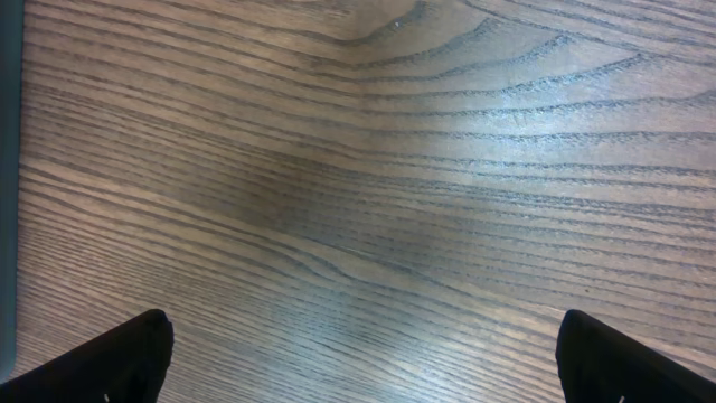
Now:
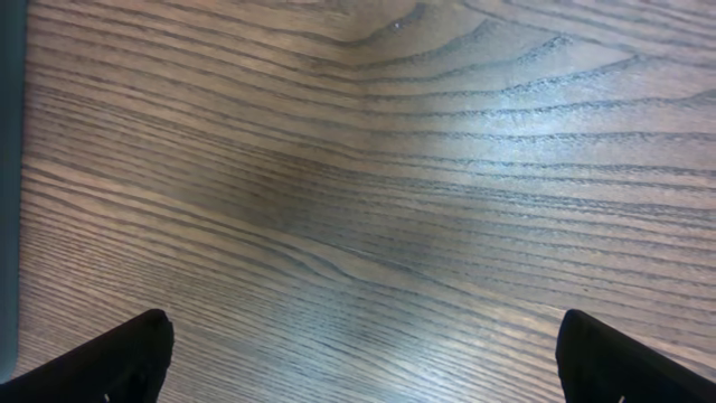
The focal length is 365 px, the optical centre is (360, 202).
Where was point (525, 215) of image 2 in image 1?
[526, 215]
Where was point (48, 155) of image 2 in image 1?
[46, 154]
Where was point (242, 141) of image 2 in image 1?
[241, 141]
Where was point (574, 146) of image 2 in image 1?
[576, 145]
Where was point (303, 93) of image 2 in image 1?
[303, 92]
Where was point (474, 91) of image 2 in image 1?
[475, 90]
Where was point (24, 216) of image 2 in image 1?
[21, 216]
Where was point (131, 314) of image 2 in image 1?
[129, 314]
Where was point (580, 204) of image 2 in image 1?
[582, 204]
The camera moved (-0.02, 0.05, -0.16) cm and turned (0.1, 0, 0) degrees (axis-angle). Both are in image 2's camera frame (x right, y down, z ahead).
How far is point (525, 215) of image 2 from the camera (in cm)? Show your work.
Same point in image 1: (526, 215)
Lens distortion: small
Corrected for the turn = (526, 215) rotated by (-0.1, 0, 0) degrees = (526, 216)
Shift in x = 526 - 525 = 1 px, too small to triangulate
Depth by eye: about 17.5 cm
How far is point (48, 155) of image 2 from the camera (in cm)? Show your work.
Same point in image 1: (46, 154)
Lens distortion: small
Corrected for the turn = (46, 154) rotated by (-0.1, 0, 0) degrees = (46, 155)
Shift in x = 46 - 48 = -2 px, too small to triangulate
Depth by eye: about 20.0 cm
